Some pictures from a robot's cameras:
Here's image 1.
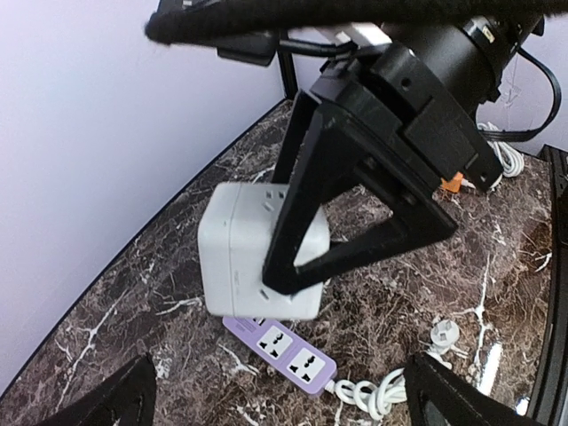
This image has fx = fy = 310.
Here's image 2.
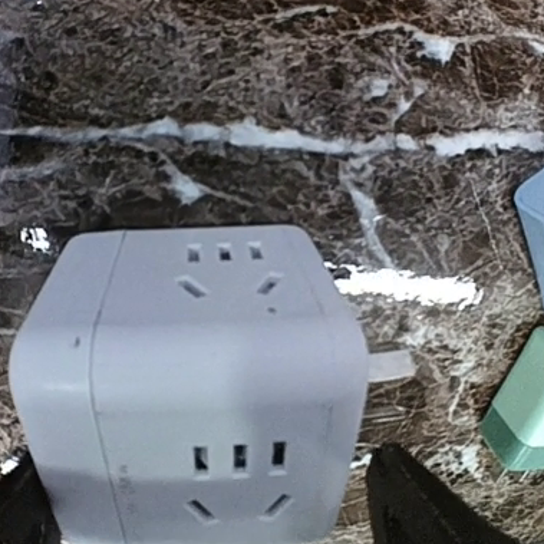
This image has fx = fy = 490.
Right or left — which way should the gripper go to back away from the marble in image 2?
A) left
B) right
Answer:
B) right
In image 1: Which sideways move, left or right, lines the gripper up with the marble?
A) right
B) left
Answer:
A) right
